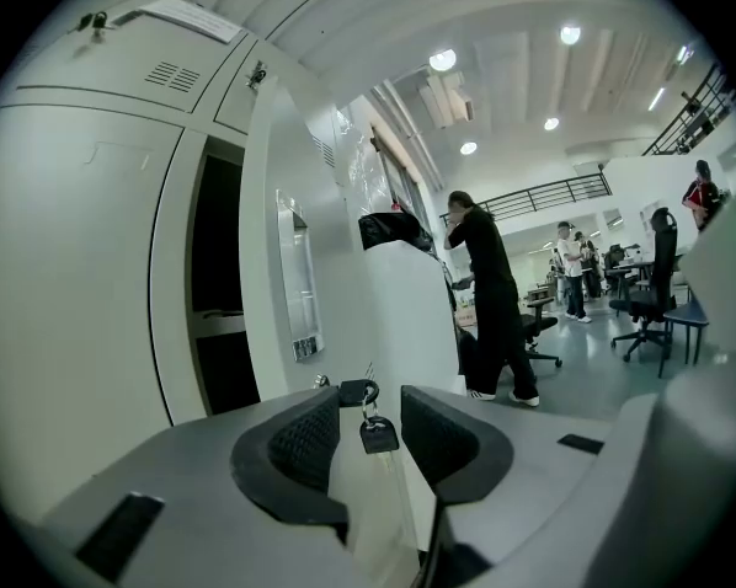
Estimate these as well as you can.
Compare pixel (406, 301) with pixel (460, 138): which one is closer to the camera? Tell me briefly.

Pixel (406, 301) is in front.

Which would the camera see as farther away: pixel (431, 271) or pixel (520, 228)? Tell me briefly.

Pixel (520, 228) sits farther back.

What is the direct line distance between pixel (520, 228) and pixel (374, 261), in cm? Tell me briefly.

725cm

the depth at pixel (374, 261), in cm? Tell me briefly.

It's roughly 43cm from the lens.

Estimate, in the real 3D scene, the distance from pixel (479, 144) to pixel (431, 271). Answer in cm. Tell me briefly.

The distance is about 712cm.

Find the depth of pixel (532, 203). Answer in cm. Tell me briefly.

Around 477cm.

